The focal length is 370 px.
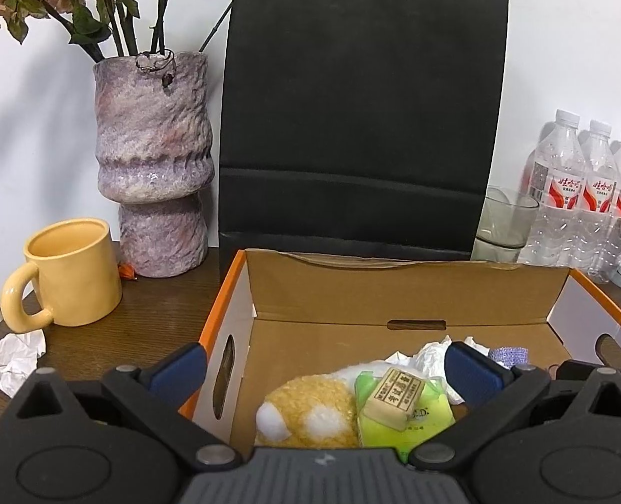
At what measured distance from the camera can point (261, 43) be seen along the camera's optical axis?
0.294 m

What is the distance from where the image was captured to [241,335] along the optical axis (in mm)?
289

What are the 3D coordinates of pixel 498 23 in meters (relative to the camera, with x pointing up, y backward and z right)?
(0.205, -0.257, 0.165)

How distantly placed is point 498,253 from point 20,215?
29.10 inches

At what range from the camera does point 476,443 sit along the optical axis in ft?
0.198

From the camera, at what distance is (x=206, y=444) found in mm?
63

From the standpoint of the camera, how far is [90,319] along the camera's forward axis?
31.5 cm

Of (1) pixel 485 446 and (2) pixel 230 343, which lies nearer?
(1) pixel 485 446

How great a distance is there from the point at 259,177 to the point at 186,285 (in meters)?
0.147

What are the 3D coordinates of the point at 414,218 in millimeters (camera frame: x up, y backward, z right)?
(32, -350, 100)

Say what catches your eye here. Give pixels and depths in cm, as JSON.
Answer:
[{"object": "green packet", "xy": [413, 424], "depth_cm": 16.2}, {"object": "open cardboard box", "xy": [479, 304], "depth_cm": 33.4}, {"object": "small tan block", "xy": [394, 397], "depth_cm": 16.5}, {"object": "purple vase", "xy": [153, 158], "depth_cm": 32.9}, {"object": "black paper bag", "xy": [358, 117], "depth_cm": 31.8}, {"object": "yellow mug", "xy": [69, 272], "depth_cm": 28.8}]

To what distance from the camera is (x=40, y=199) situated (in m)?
0.490

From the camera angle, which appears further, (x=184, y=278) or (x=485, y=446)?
(x=184, y=278)

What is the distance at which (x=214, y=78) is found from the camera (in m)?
0.396

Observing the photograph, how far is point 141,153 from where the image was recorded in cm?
32.3

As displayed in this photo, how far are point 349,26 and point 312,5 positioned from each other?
4.0cm

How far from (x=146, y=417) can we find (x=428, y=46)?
0.336 metres

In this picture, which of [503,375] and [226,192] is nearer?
[503,375]
